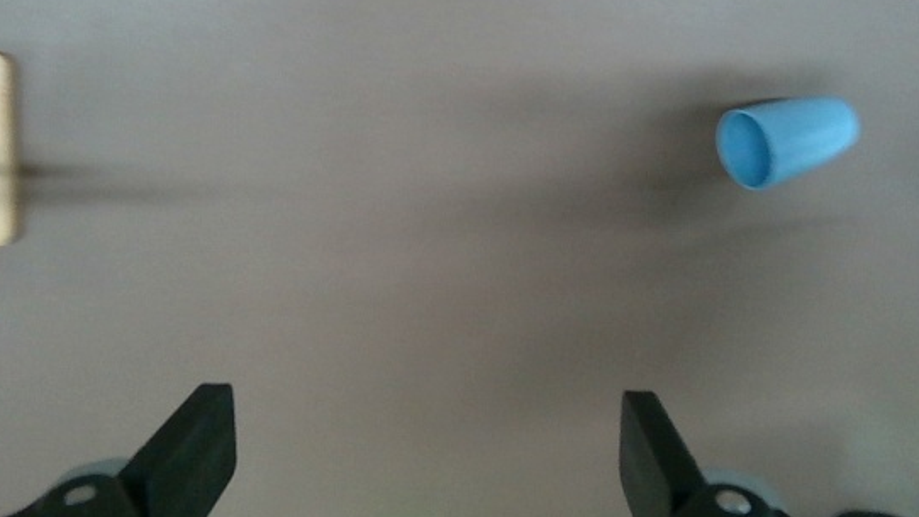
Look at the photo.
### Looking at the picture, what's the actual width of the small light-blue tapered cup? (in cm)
7.0

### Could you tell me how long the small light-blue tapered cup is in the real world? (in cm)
13.3

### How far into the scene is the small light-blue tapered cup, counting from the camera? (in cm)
56.5

